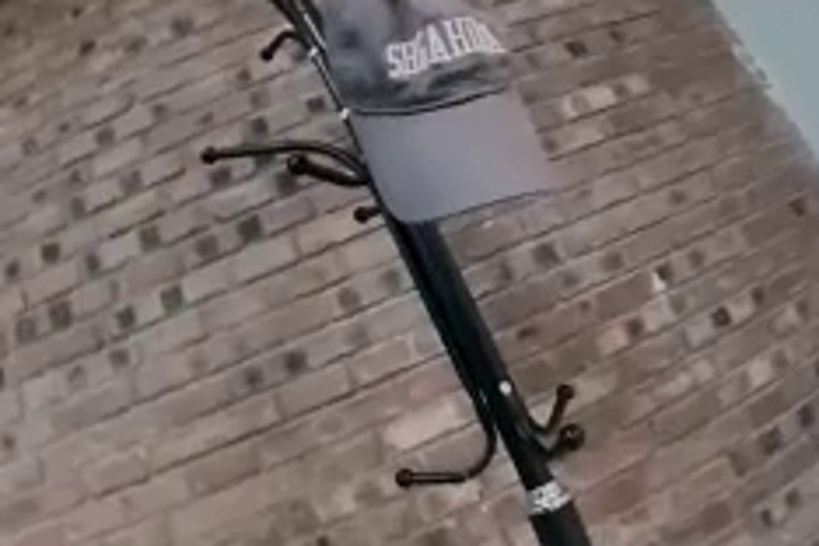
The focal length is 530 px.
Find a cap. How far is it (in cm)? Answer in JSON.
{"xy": [418, 64], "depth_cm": 35.0}
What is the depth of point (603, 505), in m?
0.800
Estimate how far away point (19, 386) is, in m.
0.858
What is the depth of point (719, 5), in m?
1.007
